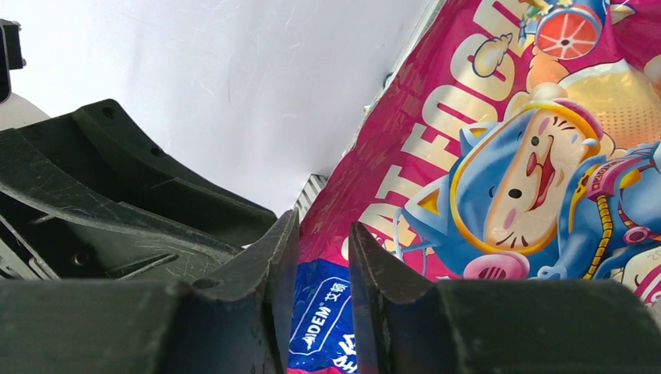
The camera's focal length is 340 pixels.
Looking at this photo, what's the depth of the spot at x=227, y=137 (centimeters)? 56.5 cm
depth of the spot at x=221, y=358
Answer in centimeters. 5.2 cm
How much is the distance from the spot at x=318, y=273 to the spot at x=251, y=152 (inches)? 18.0 in
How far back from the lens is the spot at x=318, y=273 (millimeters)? 188 mm
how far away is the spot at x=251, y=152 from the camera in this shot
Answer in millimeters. 608 mm
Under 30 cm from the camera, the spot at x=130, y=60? No
